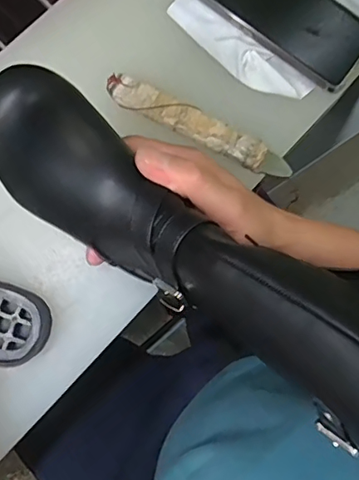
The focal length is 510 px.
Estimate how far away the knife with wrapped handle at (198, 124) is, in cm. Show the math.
Endpoints: (107, 81), (292, 172)
Real size ~ 17.4 cm
Size in the image = sqrt((292 - 107)**2 + (172 - 81)**2) = 206 px
Distance from the camera = focal length * real size / size in the image = 510 * 17.4 / 206 = 43.1 cm
